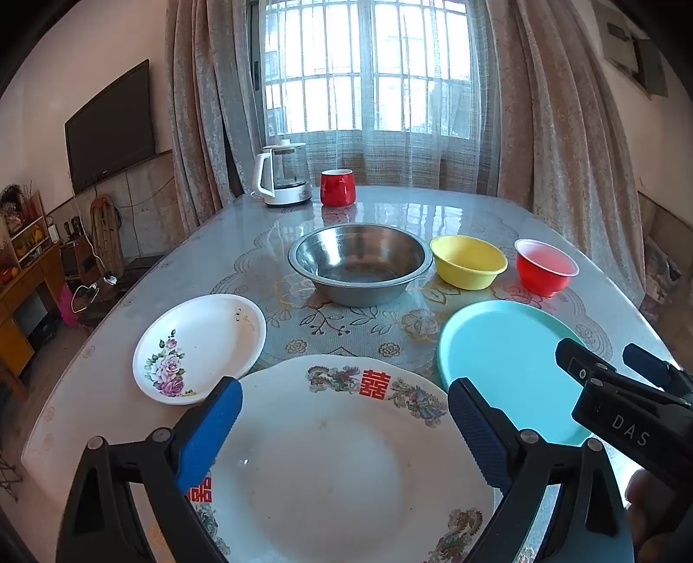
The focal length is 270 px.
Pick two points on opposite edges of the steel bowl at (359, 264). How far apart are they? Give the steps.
Actual size ~ 15.7 cm
Edges: (291, 265), (430, 265)
Size in pixels = 430 - 291 = 139 px
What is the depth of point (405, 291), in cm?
34.0
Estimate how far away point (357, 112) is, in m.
1.02
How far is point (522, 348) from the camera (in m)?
0.24
